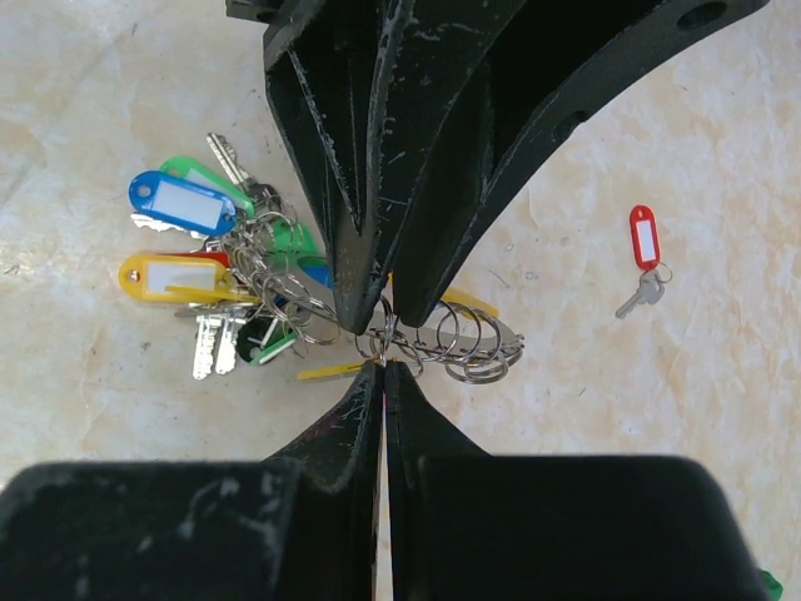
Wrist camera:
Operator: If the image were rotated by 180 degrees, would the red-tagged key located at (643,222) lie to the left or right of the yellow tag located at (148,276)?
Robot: left
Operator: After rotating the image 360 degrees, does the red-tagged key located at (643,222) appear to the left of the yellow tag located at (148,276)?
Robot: no
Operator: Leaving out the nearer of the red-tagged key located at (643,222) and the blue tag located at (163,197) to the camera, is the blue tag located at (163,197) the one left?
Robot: no
